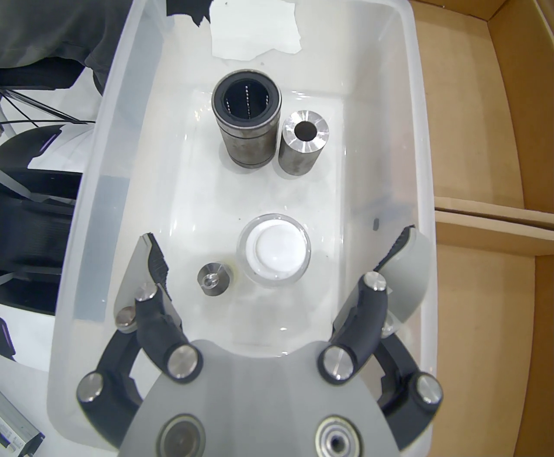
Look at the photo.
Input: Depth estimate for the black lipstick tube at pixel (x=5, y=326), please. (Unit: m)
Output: I can't see the black lipstick tube here.
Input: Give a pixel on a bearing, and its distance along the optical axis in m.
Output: (x=247, y=123), 0.147 m
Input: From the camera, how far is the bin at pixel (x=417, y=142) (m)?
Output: The depth is 0.118 m.
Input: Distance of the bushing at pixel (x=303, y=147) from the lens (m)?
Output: Around 0.165 m.
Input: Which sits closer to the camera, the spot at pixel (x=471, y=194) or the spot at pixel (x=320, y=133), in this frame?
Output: The spot at pixel (x=320, y=133) is closer to the camera.
